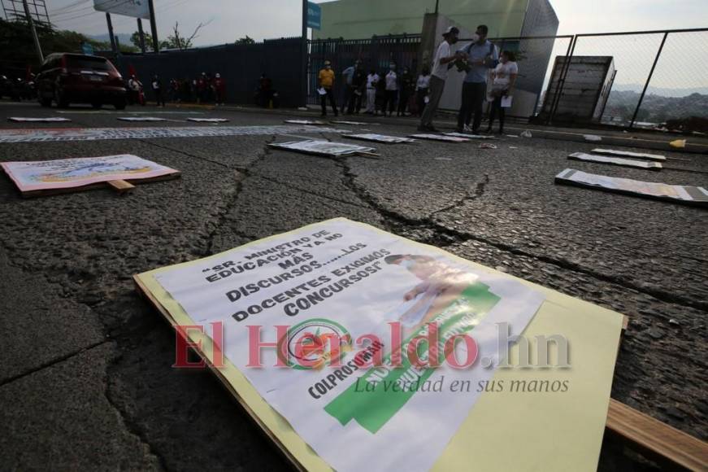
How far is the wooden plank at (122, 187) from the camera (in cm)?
145.5
